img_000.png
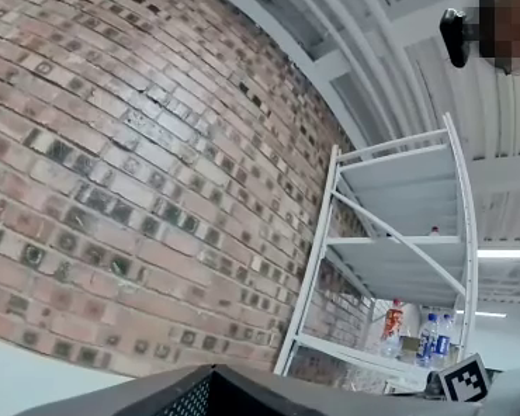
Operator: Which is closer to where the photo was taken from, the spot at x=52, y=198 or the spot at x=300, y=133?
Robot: the spot at x=52, y=198
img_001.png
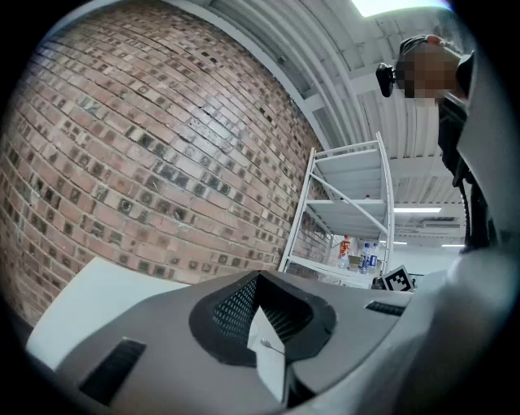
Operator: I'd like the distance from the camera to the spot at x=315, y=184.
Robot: around 1.213 m
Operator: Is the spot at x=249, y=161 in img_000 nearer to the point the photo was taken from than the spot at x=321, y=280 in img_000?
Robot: yes
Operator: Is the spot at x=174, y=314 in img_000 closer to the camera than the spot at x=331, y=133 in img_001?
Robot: yes
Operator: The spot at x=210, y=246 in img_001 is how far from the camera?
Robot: around 0.511 m
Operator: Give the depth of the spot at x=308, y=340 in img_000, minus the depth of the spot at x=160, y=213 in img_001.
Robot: 0.335 m
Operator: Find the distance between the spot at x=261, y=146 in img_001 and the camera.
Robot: around 0.705 m
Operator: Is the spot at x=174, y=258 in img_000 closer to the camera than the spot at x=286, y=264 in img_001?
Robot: yes
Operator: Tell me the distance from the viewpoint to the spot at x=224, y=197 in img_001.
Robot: around 0.557 m
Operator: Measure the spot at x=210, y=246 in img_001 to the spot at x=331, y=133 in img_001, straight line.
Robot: around 1.864 m
